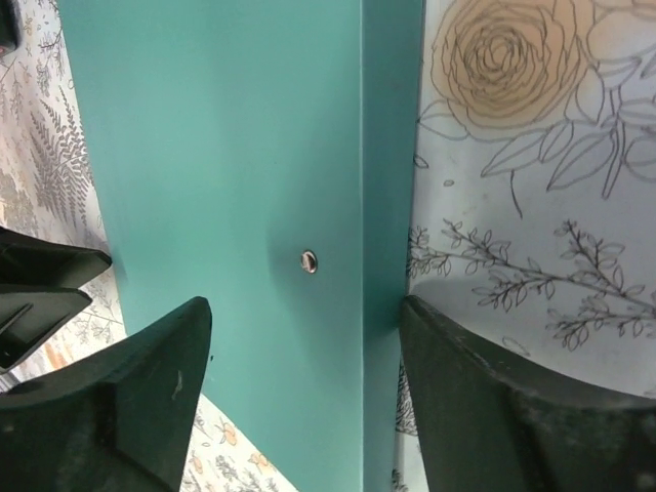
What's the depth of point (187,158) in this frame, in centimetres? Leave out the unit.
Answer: 19.6
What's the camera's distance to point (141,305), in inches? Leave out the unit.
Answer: 11.3
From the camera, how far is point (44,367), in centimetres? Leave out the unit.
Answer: 54.7
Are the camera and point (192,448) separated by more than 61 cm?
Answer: Nope.
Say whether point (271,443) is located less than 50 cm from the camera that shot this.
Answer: Yep.
